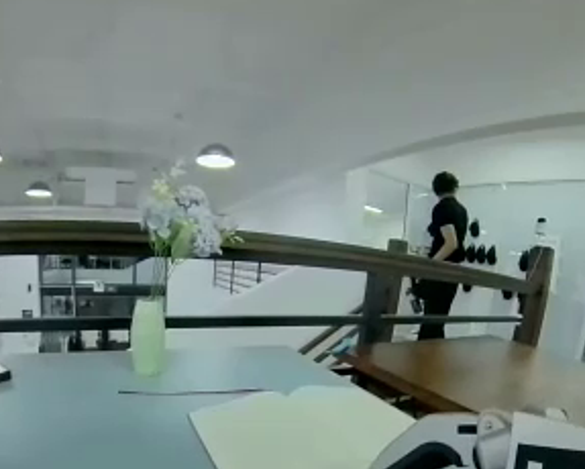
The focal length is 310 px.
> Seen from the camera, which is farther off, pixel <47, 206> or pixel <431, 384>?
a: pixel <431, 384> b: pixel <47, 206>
b: pixel <47, 206>
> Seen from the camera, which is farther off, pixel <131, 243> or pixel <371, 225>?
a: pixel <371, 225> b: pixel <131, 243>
a: pixel <371, 225>
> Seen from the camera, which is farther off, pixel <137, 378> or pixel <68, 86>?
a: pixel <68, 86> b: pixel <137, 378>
a: pixel <68, 86>
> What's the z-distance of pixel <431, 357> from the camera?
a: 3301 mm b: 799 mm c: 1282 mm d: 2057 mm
b: 799 mm
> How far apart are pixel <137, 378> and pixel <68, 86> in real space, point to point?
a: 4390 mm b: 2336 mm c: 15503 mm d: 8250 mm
a: 4390 mm
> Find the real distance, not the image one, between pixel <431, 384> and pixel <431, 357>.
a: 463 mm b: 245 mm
b: 245 mm
